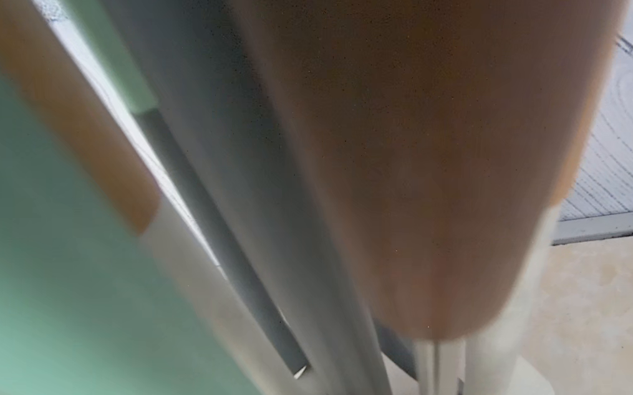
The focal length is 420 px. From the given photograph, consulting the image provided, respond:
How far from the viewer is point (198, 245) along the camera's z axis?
52 mm

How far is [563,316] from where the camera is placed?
32.5 centimetres

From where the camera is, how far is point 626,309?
1.038ft

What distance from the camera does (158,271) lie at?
0.04 meters

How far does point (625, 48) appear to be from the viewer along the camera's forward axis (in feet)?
0.89

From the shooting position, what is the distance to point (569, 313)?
1.065 ft

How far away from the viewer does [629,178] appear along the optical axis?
342 mm
